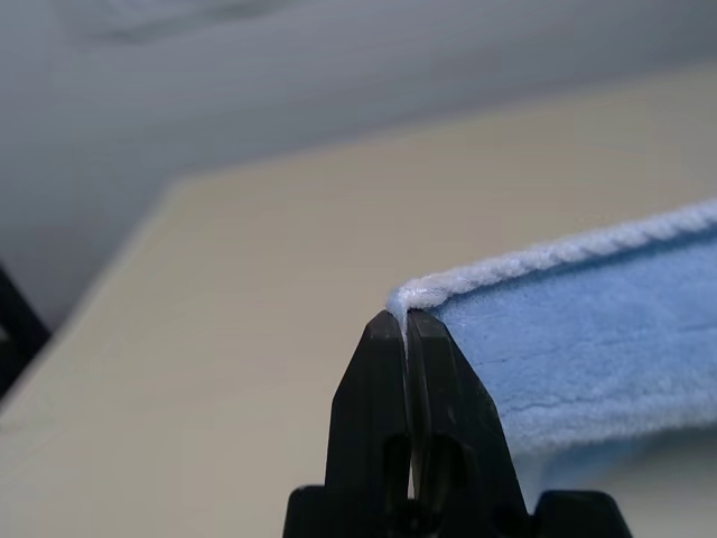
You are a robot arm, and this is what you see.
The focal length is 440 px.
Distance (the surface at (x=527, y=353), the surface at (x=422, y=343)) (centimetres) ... 6
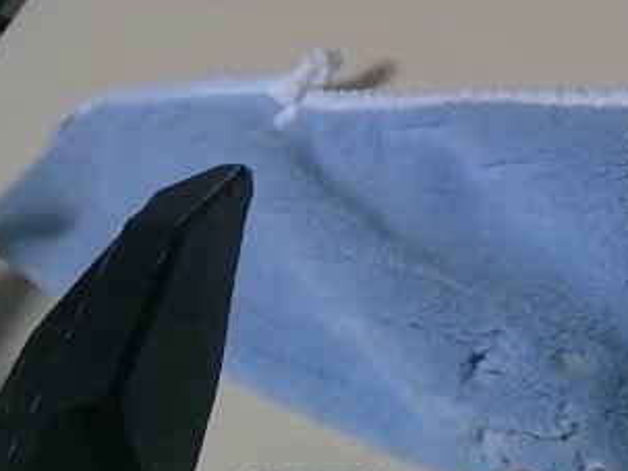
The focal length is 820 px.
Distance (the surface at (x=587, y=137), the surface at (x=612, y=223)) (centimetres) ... 2
